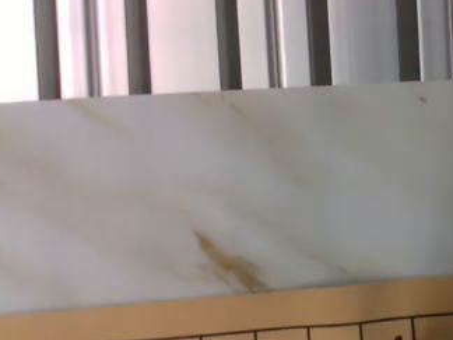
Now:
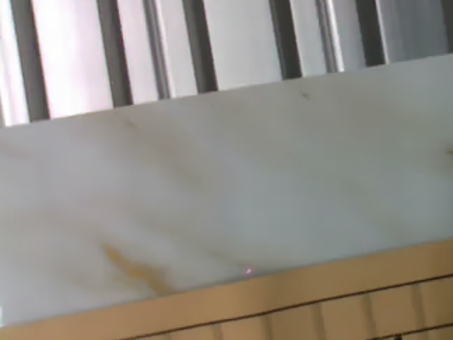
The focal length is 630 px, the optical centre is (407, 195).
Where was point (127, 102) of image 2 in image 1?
[236, 87]
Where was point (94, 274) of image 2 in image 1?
[182, 263]
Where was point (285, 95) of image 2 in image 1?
[403, 97]
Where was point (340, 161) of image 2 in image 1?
[452, 173]
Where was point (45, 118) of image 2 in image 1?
[146, 92]
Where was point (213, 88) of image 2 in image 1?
[327, 83]
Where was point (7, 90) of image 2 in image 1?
[109, 57]
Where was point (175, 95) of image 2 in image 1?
[287, 85]
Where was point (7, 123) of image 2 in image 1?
[105, 93]
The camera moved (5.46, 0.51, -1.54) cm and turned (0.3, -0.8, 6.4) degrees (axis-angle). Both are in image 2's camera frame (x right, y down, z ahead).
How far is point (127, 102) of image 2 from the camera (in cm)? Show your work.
Same point in image 1: (236, 87)
Lens distortion: small
Corrected for the turn = (236, 87) rotated by (-0.3, 0.8, -6.4) degrees = (235, 110)
Shift in x = 235 − 127 = 108 px
Pixels from centre = 235 − 407 = -172 px
Depth = (focal length × move right − pixels from centre × move ahead) / shift = (630 × 5.46 − (-172) × (-1.54)) / 108 = (3439.8 − 264.88) / 108 = 3174.92 / 108 = 29.4 cm
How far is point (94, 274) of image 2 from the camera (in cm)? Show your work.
Same point in image 1: (182, 263)
Lens distortion: small
Corrected for the turn = (182, 263) rotated by (-0.3, 0.8, -6.4) degrees = (201, 290)
Shift in x = 201 − 94 = 107 px
Pixels from centre = 201 − 407 = -206 px
Depth = (focal length × move right − pixels from centre × move ahead) / shift = (630 × 5.46 − (-206) × (-1.54)) / 107 = (3439.8 − 317.24) / 107 = 3122.56 / 107 = 29.2 cm
